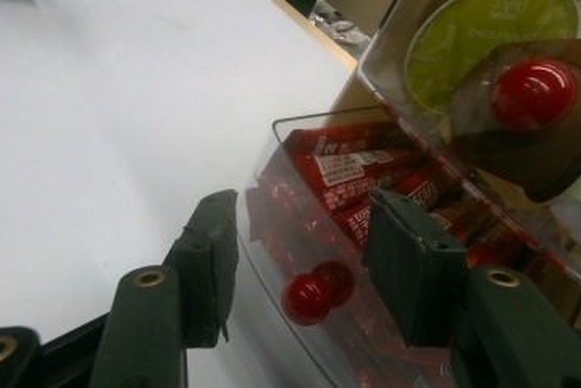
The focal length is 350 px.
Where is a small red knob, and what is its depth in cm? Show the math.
Pixel: (536, 86)
Endpoints: (534, 60), (534, 131)
Size in pixels = 131 - 60 = 71 px
Actual size ≈ 1.7 cm
Depth = focal length × actual size / size in pixels = 350 × 1.7 / 71 = 8.4 cm
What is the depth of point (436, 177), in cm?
16.5
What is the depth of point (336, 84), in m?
0.380
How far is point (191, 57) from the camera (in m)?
0.311
